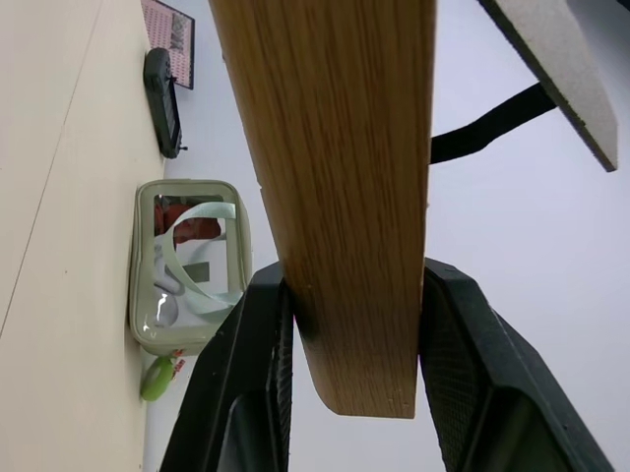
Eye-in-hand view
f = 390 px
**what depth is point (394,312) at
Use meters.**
About 0.077 meters.

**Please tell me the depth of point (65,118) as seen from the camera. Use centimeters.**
About 32.3 centimeters.

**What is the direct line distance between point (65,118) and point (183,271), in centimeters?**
About 22.9 centimeters.

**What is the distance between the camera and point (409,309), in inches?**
About 3.0 inches.

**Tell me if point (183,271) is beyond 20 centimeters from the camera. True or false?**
True.

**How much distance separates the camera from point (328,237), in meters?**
About 0.069 meters.

